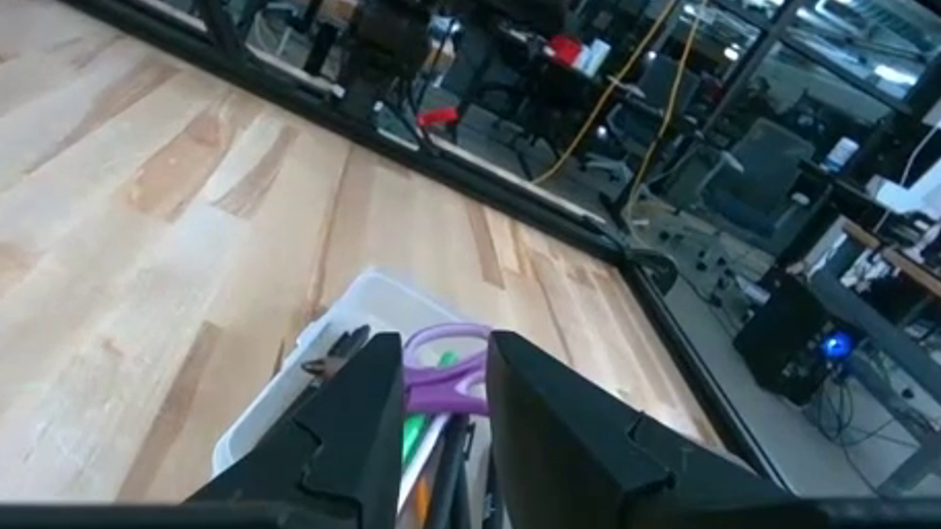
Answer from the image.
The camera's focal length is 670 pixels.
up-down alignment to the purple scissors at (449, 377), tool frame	down by 12.9 cm
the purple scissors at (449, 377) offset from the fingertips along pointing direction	21.1 cm
